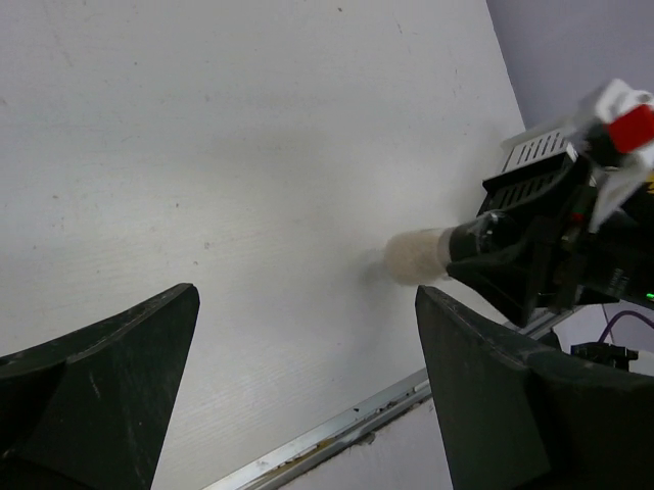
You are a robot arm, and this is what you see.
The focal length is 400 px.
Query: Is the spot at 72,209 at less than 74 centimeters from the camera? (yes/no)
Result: yes
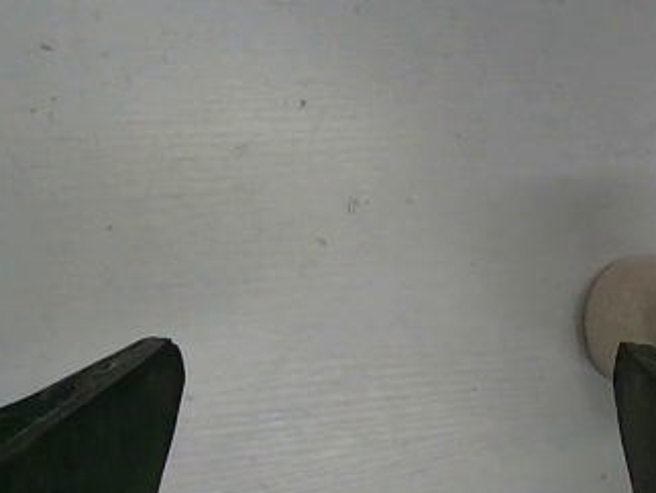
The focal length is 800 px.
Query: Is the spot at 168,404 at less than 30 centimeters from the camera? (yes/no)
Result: yes
